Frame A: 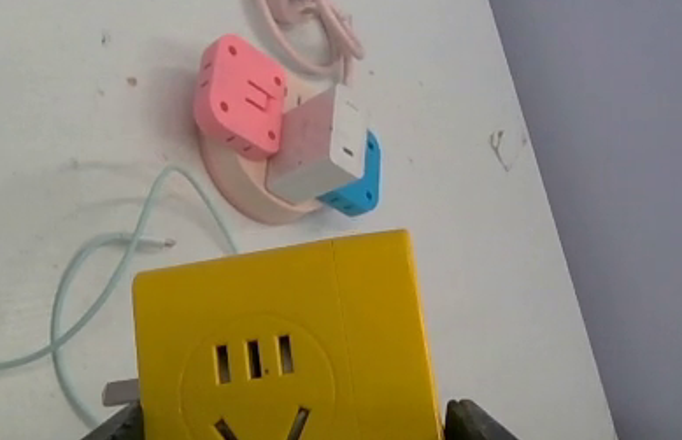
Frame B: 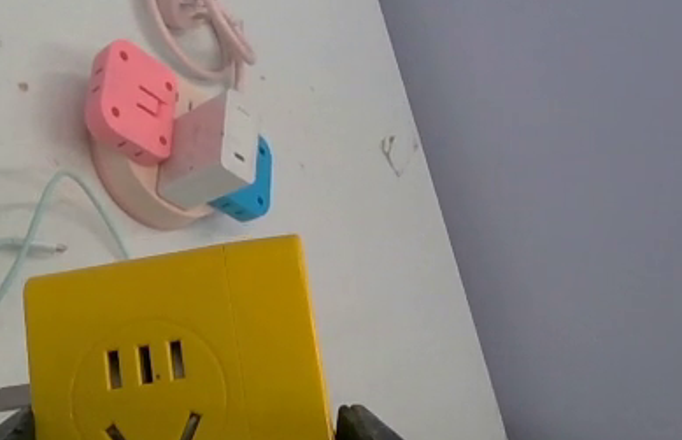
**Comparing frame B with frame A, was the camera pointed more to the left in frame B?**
no

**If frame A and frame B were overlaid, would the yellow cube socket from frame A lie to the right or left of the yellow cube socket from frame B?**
right

